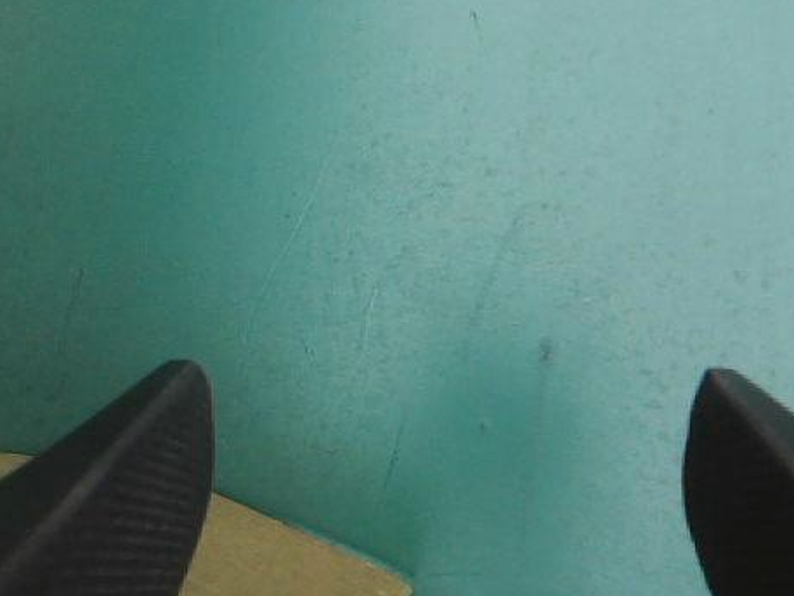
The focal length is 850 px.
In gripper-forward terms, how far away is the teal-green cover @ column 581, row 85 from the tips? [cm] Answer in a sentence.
The gripper's remaining advance to be level with the teal-green cover @ column 581, row 85 is 25.2 cm.
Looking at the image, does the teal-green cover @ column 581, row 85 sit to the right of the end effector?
yep
